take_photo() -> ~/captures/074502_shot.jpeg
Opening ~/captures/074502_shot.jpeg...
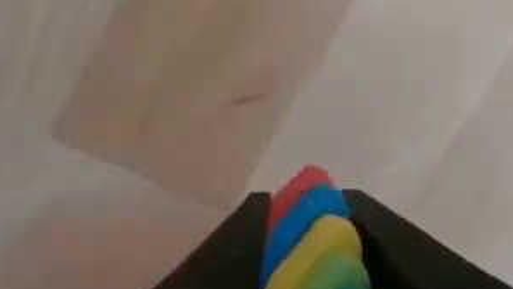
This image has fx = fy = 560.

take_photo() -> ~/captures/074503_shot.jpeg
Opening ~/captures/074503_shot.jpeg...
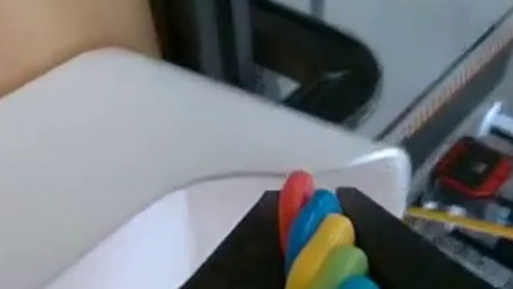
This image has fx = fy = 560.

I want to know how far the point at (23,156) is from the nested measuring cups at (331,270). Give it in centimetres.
Best guess: 7.0 centimeters.

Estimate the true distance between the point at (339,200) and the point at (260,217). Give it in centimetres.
About 1.6 centimeters, straight-line.

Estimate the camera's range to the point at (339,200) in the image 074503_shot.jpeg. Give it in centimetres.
Roughly 10.0 centimeters from the viewpoint.

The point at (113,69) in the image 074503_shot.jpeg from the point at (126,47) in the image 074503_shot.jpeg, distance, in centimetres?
Roughly 2.1 centimeters.

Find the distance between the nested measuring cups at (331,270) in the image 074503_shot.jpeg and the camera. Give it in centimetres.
Depth: 7.8 centimeters.

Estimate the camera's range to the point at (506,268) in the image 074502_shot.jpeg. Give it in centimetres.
Approximately 17.5 centimeters.

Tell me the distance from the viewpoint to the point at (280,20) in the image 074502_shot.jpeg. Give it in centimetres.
13.1 centimeters or so.

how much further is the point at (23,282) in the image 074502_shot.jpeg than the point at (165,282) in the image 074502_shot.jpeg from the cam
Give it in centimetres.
The point at (23,282) in the image 074502_shot.jpeg is 7.1 centimeters farther back.

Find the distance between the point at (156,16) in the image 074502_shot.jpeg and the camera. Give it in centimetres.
Approximately 12.4 centimeters.

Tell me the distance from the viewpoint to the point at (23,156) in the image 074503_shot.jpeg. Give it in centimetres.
11.3 centimeters or so.

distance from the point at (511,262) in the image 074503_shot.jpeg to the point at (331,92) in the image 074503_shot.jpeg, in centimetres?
432.0 centimeters or so.

